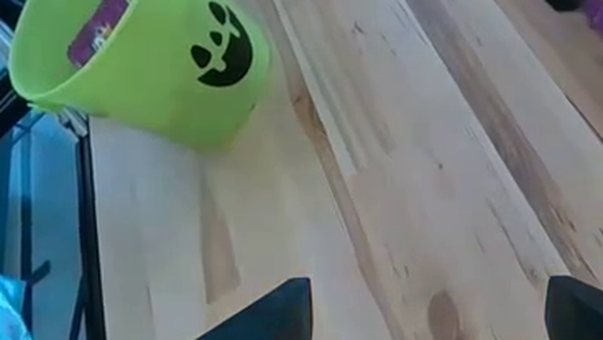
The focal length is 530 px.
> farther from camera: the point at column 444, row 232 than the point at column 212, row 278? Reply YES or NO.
NO
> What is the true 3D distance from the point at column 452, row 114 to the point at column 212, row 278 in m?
approximately 0.193 m
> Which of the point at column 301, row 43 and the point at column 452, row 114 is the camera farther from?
the point at column 301, row 43
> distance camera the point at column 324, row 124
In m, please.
approximately 0.358 m
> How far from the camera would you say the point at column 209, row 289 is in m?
approximately 0.368 m
